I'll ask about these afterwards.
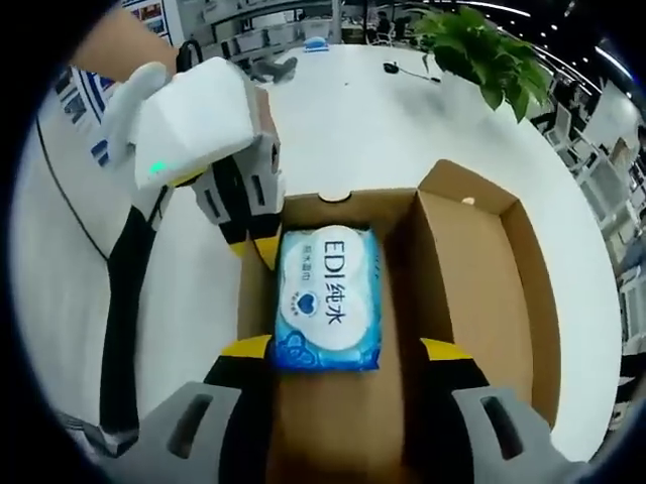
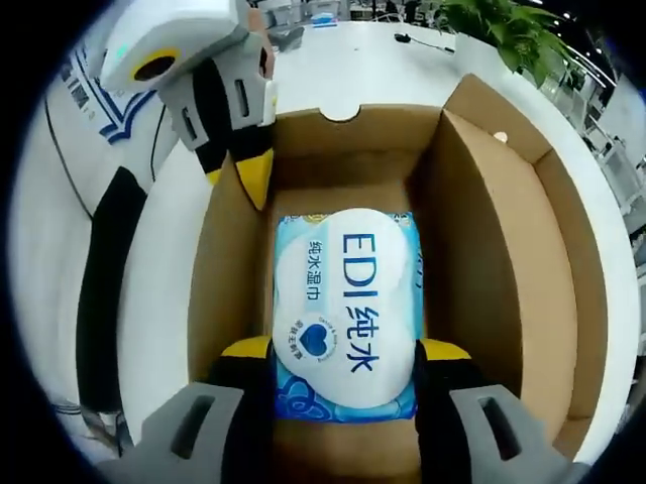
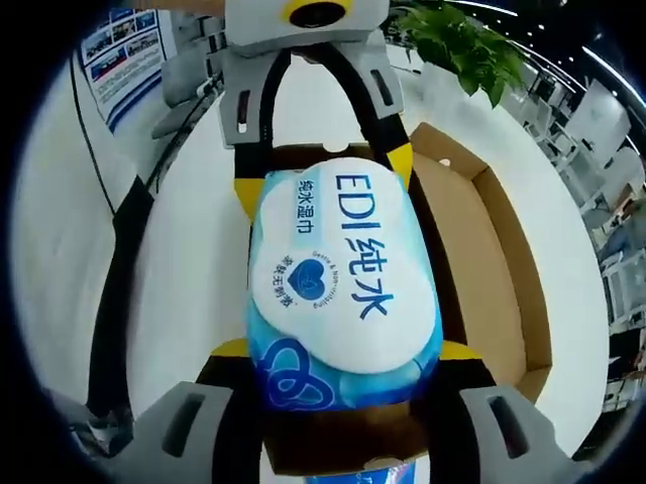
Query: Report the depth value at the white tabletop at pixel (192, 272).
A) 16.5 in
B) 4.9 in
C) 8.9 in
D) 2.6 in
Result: C
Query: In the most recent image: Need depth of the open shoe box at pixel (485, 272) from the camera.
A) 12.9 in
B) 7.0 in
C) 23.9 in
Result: B
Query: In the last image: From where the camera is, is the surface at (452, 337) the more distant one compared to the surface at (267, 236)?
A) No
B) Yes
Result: B
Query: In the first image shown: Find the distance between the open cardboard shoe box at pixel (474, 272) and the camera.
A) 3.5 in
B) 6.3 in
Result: B
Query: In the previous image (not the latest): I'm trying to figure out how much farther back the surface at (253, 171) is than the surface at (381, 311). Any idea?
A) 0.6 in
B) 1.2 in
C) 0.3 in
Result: B
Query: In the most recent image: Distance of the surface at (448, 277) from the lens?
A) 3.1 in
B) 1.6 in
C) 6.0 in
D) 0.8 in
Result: C
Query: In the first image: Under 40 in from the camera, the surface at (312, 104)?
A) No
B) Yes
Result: B
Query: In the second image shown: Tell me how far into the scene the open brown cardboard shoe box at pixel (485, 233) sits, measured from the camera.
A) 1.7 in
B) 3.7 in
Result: B
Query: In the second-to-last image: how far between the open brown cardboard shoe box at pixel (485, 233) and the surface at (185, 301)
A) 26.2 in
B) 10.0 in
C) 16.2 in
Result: B
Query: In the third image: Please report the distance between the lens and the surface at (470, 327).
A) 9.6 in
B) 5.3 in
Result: B
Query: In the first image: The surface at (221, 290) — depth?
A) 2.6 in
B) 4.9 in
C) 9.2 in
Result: C
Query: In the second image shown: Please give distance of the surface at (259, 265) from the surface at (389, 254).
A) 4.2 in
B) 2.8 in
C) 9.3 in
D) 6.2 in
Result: A
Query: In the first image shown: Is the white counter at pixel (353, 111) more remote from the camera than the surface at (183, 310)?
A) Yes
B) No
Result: A
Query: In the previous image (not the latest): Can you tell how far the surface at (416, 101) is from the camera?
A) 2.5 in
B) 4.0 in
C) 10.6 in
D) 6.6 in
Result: C
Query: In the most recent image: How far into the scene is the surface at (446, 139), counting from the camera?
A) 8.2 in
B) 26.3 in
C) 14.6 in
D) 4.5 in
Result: A
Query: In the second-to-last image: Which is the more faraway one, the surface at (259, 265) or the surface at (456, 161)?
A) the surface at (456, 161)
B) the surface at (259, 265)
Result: B
